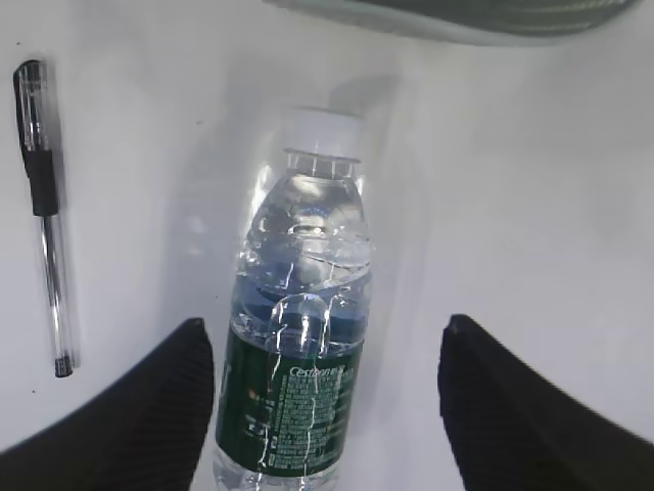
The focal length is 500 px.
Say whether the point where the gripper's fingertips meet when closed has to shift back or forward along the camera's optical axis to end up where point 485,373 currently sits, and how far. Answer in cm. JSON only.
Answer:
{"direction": "back", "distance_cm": 3.1}

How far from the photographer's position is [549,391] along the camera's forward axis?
0.279ft

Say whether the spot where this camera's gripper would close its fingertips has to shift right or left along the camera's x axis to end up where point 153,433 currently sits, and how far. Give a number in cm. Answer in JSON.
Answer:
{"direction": "left", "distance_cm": 2.7}

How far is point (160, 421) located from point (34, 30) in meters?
0.205

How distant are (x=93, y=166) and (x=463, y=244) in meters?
0.180

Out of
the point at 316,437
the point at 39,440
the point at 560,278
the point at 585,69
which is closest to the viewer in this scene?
the point at 39,440

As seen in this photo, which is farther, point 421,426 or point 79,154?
point 421,426

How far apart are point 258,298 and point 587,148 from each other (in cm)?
16.9

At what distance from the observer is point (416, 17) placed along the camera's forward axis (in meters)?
0.222

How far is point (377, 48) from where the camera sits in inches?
8.90

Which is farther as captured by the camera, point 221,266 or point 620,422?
point 620,422

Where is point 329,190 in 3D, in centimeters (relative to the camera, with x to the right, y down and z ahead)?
(0.0, -1.6, 22.1)

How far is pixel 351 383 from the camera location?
0.215 m

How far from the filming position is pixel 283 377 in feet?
0.651

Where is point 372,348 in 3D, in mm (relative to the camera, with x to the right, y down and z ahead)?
(23, 63, 260)

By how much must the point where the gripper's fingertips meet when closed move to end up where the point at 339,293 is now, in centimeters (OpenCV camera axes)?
(0.6, 0.1, 7.8)

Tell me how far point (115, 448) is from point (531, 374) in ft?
0.221

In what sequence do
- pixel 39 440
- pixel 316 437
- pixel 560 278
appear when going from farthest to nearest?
1. pixel 560 278
2. pixel 316 437
3. pixel 39 440

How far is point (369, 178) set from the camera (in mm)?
239

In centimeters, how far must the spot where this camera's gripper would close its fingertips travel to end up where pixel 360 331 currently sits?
9.4

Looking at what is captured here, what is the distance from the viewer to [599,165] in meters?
0.241

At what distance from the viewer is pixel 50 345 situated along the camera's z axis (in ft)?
0.835

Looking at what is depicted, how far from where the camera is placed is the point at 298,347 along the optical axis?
0.197 meters

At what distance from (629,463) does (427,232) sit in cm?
18.5

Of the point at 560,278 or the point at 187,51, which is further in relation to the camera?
the point at 560,278

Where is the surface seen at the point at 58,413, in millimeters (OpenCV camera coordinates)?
(-141, 98, 264)

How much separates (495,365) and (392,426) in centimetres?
19.7
